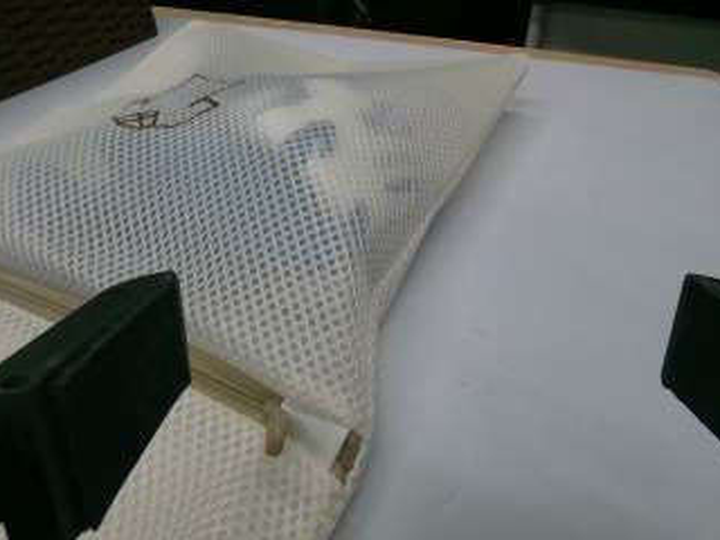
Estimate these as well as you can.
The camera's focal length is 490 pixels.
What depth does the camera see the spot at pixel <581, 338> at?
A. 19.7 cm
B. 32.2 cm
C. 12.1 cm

A.

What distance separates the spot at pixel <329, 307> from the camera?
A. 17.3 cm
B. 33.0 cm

A.

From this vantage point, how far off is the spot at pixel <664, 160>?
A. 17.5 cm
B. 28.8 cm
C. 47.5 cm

B.

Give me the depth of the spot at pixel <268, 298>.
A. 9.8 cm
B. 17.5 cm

B.

